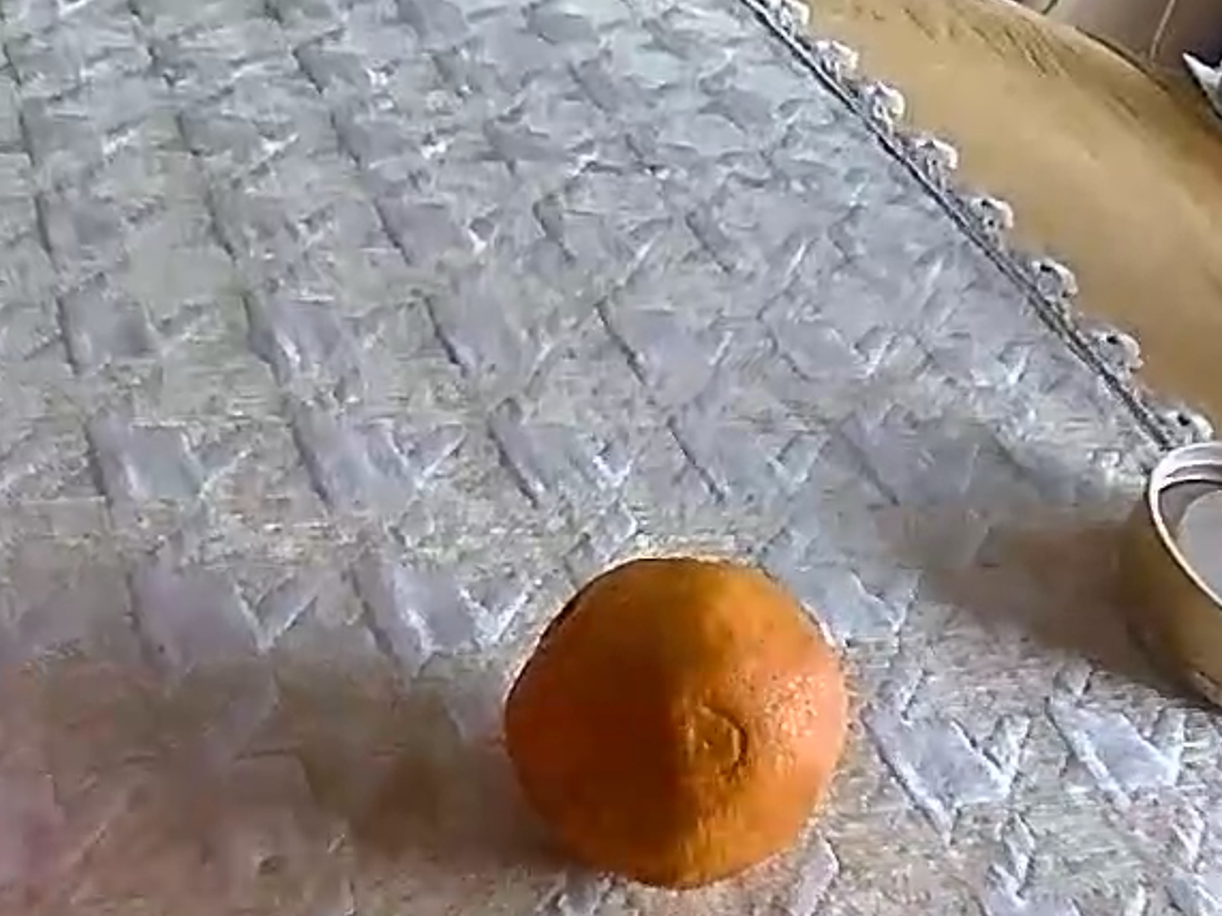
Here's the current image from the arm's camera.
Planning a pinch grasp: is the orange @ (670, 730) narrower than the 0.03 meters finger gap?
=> No.
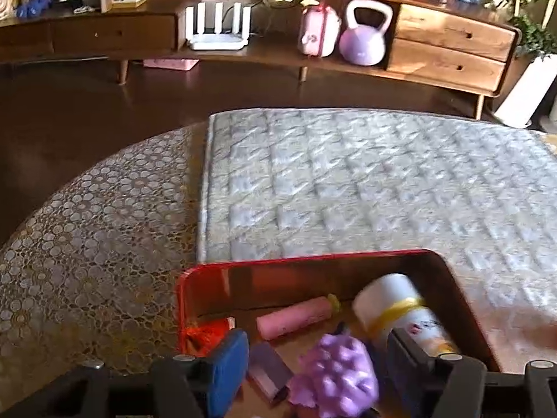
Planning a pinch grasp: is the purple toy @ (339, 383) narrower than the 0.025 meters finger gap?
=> No.
